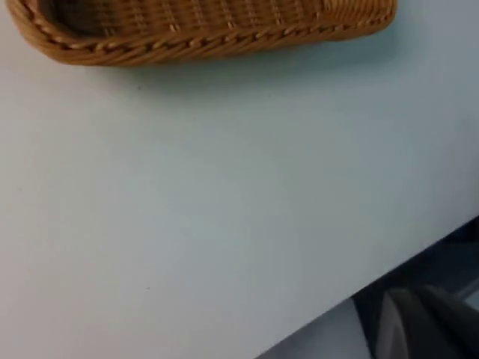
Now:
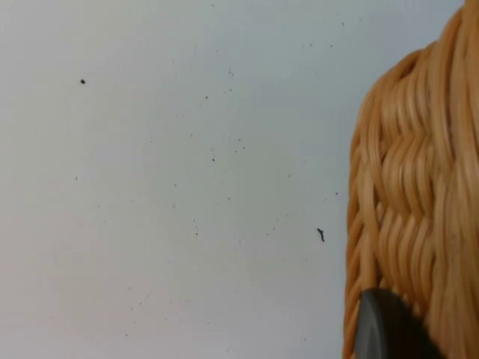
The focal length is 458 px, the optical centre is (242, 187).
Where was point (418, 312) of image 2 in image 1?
on the gripper
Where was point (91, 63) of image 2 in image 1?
out of view
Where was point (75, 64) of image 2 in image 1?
out of view
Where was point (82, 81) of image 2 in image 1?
out of view
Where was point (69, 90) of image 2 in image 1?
out of view
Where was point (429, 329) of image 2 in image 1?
on the gripper
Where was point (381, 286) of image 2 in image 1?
on the gripper
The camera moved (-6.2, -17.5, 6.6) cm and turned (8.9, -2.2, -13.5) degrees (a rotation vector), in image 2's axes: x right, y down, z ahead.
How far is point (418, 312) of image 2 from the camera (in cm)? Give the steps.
Match in image 1: it moves with the camera, so can't triangulate
Depth ≈ 9.8 cm
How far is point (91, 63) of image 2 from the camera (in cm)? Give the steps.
Match in image 1: out of view, so can't triangulate
Depth ≈ 25.8 cm
